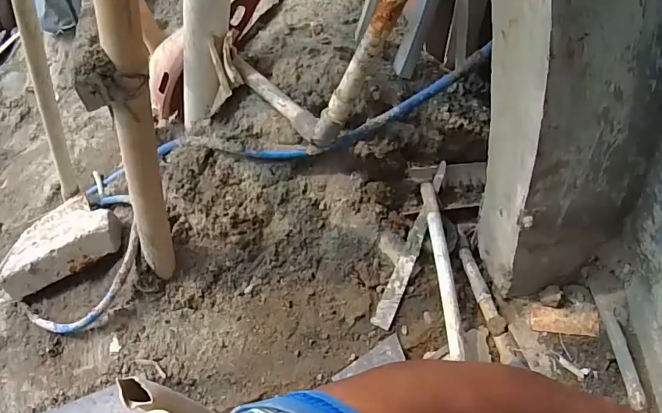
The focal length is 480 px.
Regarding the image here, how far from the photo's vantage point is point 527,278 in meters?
0.752

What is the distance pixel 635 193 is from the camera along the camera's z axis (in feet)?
2.076

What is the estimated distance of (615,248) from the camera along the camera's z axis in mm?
720

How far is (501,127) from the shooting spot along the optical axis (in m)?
0.633

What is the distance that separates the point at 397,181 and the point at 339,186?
0.120m

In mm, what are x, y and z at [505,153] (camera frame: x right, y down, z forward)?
(246, -83, 642)

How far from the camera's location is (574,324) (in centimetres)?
75.7

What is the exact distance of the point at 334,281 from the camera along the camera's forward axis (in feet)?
2.893

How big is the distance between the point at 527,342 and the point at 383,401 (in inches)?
24.63

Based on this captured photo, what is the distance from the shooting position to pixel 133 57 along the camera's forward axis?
586mm

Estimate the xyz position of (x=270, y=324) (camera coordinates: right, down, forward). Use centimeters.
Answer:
(-11.0, 22.0, 87.1)

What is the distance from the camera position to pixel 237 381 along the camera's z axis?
31.94 inches

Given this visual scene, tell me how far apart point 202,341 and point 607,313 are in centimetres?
75.1

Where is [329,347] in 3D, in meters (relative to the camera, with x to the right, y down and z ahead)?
(0.000, 0.247, 0.828)

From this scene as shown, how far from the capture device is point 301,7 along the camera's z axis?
110.8 cm
